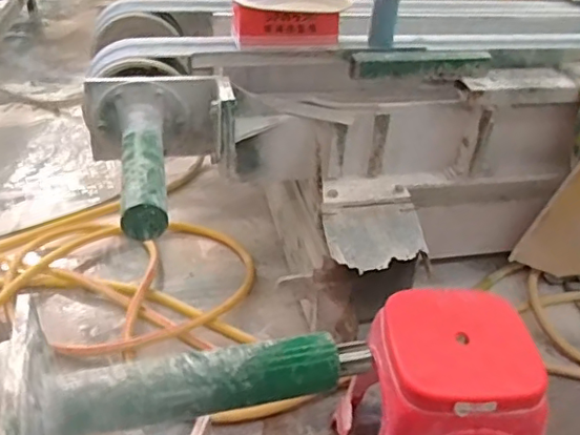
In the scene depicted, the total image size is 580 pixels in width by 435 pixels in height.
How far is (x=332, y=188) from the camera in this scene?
1.657 m

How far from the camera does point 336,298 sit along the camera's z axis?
1641 millimetres

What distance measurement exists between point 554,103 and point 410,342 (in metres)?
0.832

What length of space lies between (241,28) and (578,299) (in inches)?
54.00

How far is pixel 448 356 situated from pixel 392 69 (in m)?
0.746

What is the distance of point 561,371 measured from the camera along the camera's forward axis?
1.719 metres

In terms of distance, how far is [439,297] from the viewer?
4.078 feet

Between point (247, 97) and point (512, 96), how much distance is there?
0.694 meters

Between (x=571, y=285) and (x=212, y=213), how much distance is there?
51.44 inches

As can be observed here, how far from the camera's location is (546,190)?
71.38 inches

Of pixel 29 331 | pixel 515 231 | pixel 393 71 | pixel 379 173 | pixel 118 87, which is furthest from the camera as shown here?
pixel 515 231

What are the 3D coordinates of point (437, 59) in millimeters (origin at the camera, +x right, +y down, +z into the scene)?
(380, -409, 1543)

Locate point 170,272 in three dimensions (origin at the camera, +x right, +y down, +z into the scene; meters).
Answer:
(-0.388, 0.176, 2.008)

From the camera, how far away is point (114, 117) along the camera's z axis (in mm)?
1446

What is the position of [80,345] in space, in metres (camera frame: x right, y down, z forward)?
(-0.560, 0.339, 1.663)

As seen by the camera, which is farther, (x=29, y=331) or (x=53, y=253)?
(x=53, y=253)

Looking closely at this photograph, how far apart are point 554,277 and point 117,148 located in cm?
144.9

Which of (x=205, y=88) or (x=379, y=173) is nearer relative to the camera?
(x=205, y=88)

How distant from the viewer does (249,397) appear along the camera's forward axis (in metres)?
0.865

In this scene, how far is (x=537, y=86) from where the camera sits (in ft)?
5.130

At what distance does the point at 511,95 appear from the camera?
1.575 m

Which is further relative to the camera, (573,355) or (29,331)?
(573,355)

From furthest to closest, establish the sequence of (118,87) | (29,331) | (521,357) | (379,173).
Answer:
(379,173)
(118,87)
(521,357)
(29,331)
